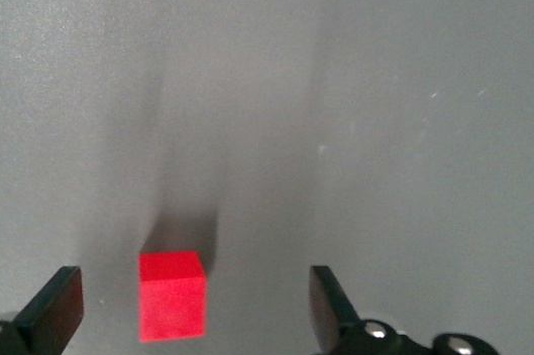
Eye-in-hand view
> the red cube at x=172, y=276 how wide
The true width of the red cube at x=172, y=276 is 3.4 centimeters.
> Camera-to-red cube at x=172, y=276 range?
Measured from the camera, the red cube at x=172, y=276 is 20.5 centimeters away.
